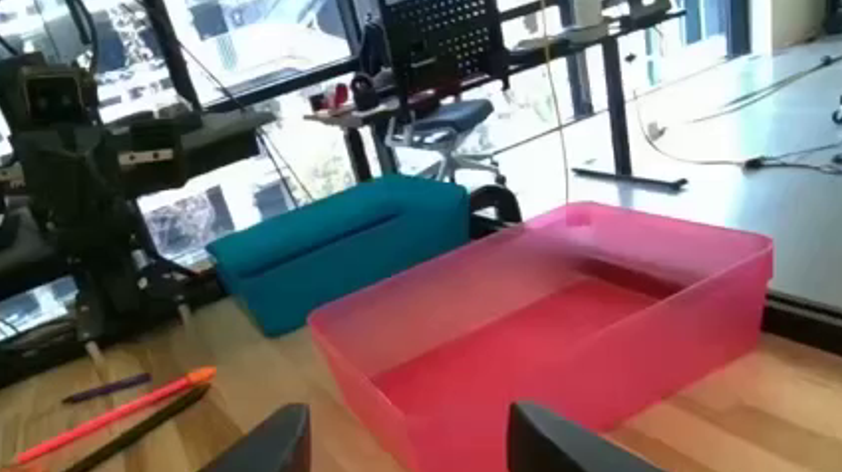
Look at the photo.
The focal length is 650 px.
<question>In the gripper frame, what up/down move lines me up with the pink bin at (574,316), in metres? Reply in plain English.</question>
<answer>It's 0.121 m down.</answer>
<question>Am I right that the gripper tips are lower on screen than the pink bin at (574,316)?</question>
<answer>Yes.</answer>
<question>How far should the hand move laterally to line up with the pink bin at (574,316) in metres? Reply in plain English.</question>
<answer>Close to 0.160 m right.</answer>
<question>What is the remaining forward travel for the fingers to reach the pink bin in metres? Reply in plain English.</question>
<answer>About 0.381 m along the axis.</answer>
